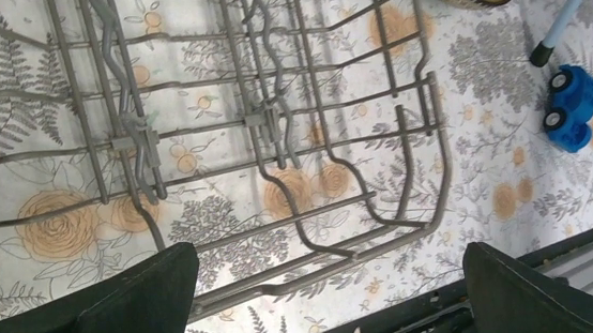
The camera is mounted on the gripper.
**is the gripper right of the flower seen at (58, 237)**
Yes.

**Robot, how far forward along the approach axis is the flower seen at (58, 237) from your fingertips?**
6.1cm.

